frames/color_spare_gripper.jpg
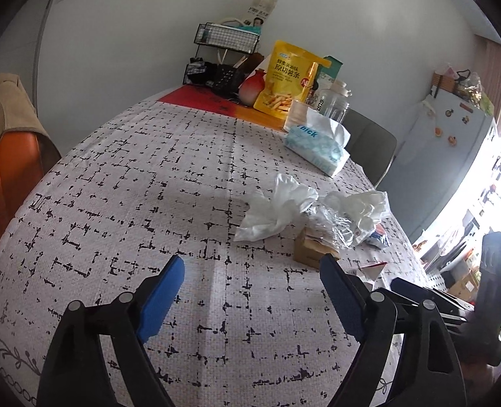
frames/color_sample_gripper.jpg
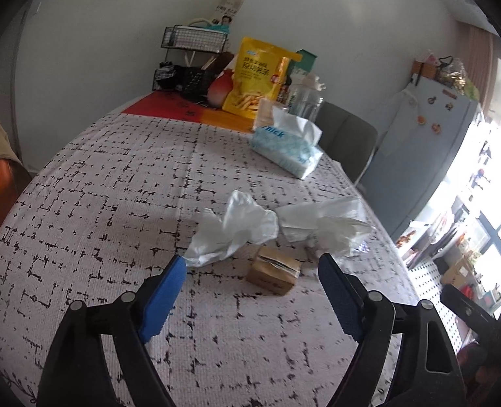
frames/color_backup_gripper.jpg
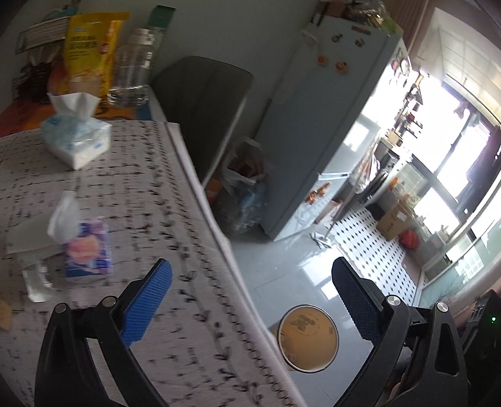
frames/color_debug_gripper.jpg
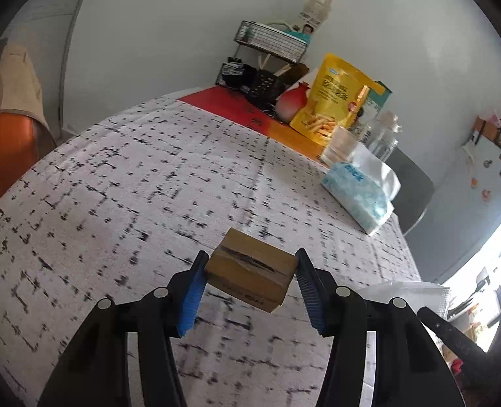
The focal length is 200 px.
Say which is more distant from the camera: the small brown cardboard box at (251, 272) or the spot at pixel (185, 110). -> The spot at pixel (185, 110)
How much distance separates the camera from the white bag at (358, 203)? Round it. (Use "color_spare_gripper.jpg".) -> Approx. 25 centimetres
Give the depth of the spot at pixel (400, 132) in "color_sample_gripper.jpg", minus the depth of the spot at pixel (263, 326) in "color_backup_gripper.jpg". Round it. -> 76 centimetres
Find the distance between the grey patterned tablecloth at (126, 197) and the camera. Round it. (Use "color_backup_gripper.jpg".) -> Approx. 25 centimetres
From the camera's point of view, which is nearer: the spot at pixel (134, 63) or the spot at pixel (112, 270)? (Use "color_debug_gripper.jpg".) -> The spot at pixel (112, 270)
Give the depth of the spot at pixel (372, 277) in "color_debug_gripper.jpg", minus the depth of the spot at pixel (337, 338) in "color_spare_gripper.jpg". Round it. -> 9 centimetres
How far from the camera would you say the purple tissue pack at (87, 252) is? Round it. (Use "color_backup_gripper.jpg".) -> Approx. 15 centimetres
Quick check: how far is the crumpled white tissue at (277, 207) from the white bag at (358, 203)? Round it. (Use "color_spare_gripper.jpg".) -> Approx. 13 centimetres
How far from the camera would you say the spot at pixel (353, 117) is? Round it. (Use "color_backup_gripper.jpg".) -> Approx. 78 centimetres
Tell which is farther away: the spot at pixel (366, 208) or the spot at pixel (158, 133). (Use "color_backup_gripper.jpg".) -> The spot at pixel (366, 208)
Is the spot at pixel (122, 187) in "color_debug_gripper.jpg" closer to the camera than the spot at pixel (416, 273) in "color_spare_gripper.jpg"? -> Yes
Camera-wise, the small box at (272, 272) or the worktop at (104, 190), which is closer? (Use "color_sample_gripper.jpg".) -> The small box
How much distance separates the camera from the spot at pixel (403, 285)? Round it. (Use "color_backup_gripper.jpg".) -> Approx. 157 centimetres
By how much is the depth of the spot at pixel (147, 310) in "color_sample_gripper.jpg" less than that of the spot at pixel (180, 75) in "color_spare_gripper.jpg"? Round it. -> 73 centimetres
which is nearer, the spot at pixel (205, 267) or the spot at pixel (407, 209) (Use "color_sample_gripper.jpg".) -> The spot at pixel (205, 267)
